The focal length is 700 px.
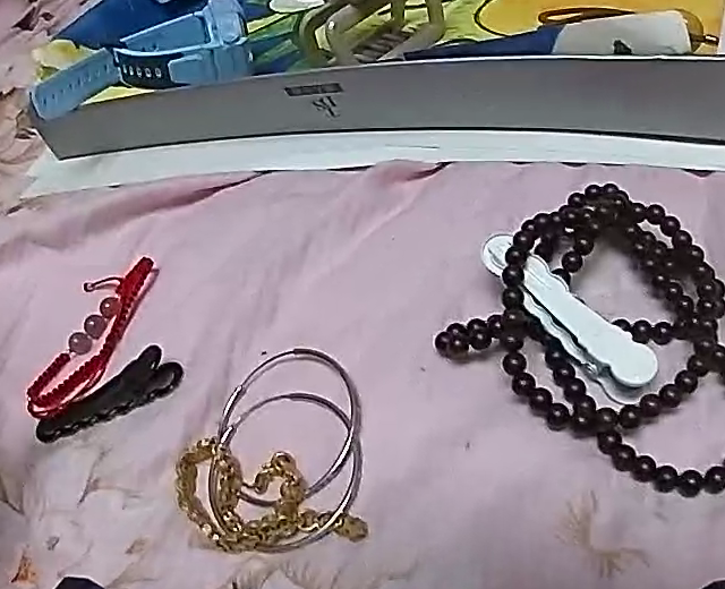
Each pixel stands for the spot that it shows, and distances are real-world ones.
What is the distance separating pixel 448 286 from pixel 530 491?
72mm

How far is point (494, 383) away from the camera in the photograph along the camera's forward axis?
17.6 cm

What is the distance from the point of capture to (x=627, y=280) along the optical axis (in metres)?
0.185

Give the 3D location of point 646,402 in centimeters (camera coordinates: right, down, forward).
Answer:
(6.7, 2.4, 15.3)

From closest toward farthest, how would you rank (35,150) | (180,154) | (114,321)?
(114,321) < (180,154) < (35,150)

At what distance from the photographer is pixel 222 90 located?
272 millimetres

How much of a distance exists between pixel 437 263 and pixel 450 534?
0.292 feet

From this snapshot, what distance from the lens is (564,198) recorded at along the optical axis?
21.7 cm

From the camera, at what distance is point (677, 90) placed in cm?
20.3

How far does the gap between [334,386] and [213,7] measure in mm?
210

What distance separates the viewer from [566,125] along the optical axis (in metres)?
0.233

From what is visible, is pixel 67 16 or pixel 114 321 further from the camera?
pixel 67 16

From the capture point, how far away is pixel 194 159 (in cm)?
30.0

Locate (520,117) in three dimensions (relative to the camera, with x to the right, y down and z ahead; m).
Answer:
(0.055, -0.064, 0.238)

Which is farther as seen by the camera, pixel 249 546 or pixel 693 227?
pixel 693 227

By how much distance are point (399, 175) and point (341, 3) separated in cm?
8.8

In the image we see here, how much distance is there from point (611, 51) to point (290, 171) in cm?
13.0

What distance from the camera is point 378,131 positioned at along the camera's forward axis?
26.9 cm

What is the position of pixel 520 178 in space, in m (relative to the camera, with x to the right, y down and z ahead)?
(0.053, -0.040, 0.229)

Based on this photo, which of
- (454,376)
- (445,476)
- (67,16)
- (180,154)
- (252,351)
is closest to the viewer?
(445,476)

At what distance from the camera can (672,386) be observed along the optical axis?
0.504 feet

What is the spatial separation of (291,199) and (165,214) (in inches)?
2.28

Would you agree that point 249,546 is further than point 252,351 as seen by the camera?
No
